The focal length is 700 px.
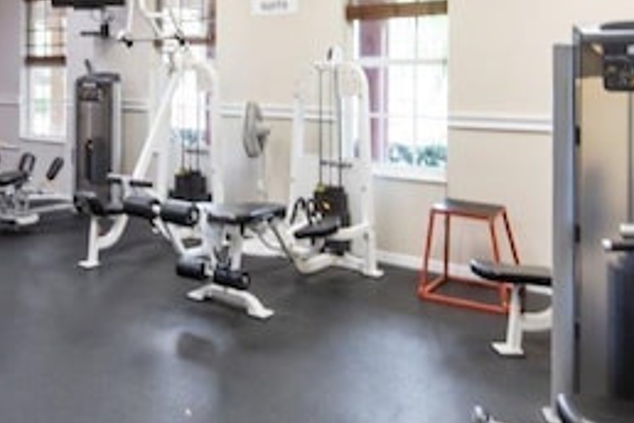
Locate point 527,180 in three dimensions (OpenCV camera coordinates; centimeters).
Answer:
(134, -24, 485)

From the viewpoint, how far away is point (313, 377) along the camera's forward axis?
339 centimetres

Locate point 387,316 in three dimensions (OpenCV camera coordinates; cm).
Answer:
(37, 57, 428)

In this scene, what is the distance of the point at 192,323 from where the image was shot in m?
3.96

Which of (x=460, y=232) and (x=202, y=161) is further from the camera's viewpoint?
(x=202, y=161)

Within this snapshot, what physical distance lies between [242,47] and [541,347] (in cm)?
334

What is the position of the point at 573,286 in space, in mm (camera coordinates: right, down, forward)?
(921, 248, 2836)

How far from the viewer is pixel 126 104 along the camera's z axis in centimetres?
672

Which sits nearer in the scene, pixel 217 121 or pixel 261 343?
pixel 261 343

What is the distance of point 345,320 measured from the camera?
13.6 feet

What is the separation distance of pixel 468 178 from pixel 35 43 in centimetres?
515

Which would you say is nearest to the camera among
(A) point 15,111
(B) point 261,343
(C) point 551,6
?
(B) point 261,343

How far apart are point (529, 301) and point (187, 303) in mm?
2126

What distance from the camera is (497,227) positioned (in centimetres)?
497

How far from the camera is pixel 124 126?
22.3 feet

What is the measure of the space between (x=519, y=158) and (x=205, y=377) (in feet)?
8.69

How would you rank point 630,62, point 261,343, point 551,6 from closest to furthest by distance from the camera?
point 630,62 → point 261,343 → point 551,6

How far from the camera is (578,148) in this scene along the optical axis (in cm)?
280

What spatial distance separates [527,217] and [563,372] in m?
2.13

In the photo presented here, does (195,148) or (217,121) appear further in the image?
(195,148)

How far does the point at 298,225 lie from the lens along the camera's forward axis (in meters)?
5.12

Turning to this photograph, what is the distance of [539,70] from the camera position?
184 inches

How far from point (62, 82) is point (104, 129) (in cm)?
136
